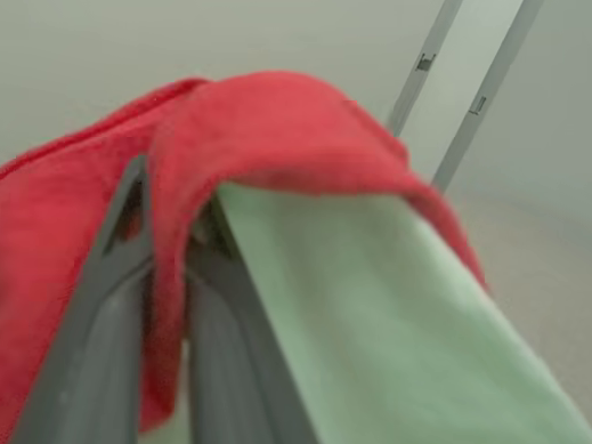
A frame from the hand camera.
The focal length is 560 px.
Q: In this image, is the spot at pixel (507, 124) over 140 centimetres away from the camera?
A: Nope.
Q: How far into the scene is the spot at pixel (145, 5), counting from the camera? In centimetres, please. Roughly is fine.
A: 62 centimetres.
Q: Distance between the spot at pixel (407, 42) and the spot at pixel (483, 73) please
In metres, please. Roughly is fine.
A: 0.16 metres.
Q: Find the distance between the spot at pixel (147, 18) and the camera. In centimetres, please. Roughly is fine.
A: 63 centimetres.
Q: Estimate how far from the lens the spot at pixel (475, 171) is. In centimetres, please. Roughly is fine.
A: 105 centimetres.
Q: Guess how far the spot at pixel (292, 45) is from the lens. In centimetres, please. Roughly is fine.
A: 86 centimetres.
